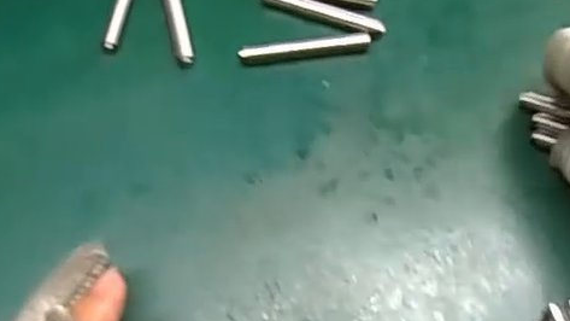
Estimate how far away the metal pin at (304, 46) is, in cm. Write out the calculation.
Endpoints: (238, 58), (371, 40)
Real span ≈ 6.1 cm
Span in pixels = √((371 − 238)² + (58 − 40)²) = 134 px
Focal length ≈ 750 px
Distance = focal length × real span / span in pixels = 750 × 6.1 / 134 = 34.1 cm
